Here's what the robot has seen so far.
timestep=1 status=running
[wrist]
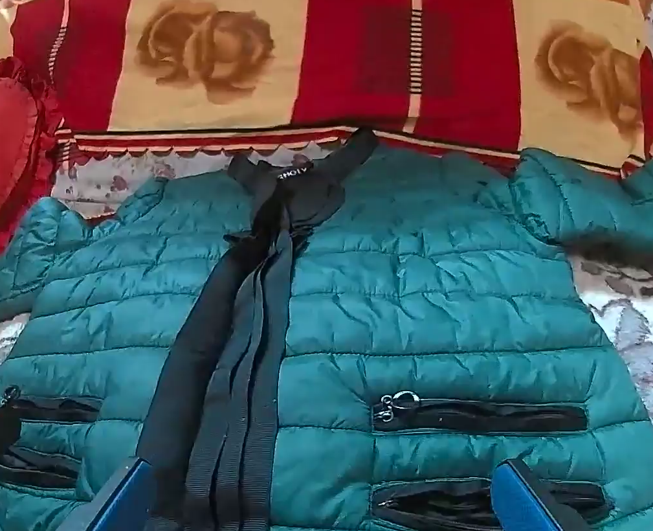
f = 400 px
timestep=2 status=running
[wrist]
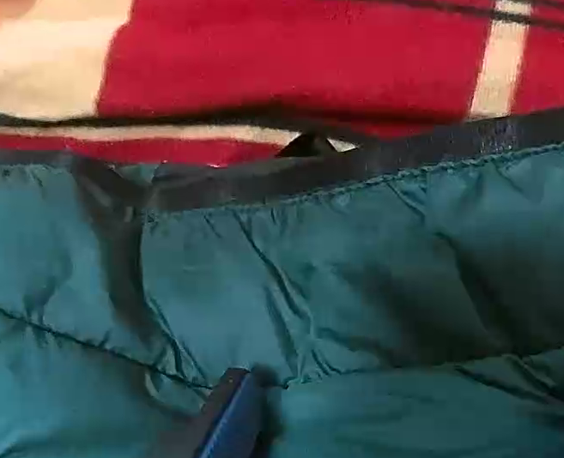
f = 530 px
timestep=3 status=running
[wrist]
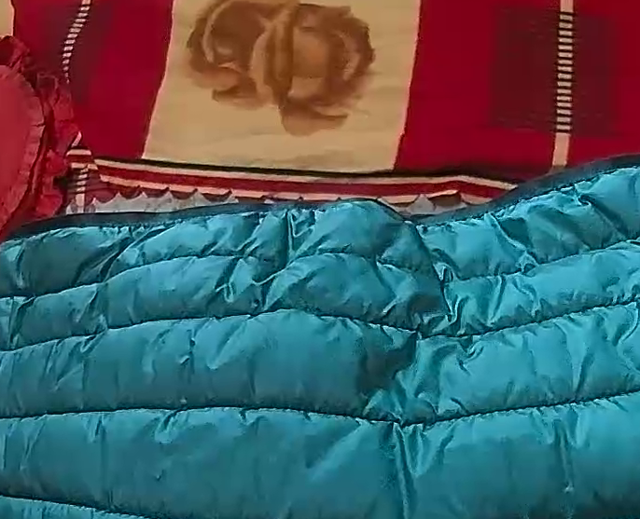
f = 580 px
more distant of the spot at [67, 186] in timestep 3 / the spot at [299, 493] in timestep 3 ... The spot at [67, 186] in timestep 3.
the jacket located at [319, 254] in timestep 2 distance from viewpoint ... 12.0 centimetres.
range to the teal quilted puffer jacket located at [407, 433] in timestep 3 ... 17.8 centimetres.
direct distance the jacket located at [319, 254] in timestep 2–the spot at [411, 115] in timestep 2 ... 7.4 centimetres.
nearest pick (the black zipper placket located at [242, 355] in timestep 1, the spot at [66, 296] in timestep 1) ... The black zipper placket located at [242, 355] in timestep 1.
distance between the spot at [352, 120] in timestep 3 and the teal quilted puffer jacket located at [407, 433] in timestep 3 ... 40.4 centimetres.
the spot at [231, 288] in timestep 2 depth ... 12.6 centimetres.
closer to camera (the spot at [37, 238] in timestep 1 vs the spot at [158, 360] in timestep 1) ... The spot at [158, 360] in timestep 1.
